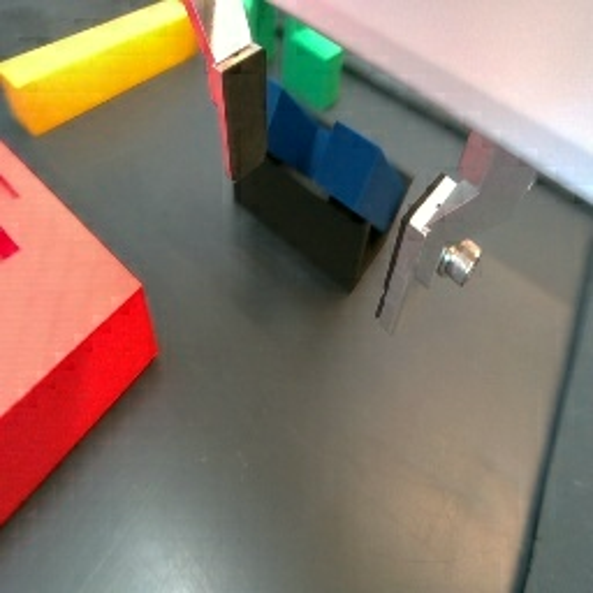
> Pixel [45, 142] is how far from the camera (mm)?
328
> What's the range from the camera to pixel [469, 376] (mm)?
246
> Is pixel [580, 225] located more distant from the camera compared to pixel [371, 304]? Return a boolean.
true
